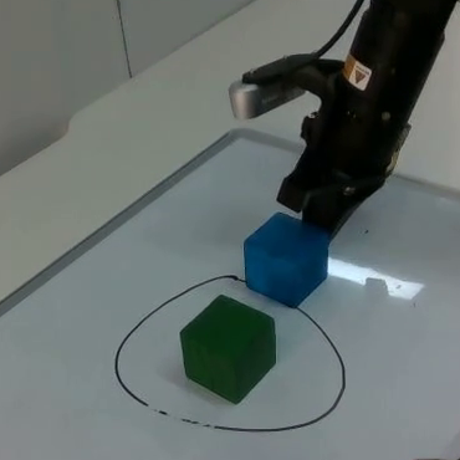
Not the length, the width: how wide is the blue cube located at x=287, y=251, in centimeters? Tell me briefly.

Best guess: 7.4 centimeters.

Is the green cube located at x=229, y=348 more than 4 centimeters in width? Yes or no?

Yes

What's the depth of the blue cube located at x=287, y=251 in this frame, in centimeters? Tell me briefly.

Around 59.7 centimeters.

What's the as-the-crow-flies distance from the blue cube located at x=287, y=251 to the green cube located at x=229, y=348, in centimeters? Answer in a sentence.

I'd say 12.0 centimeters.

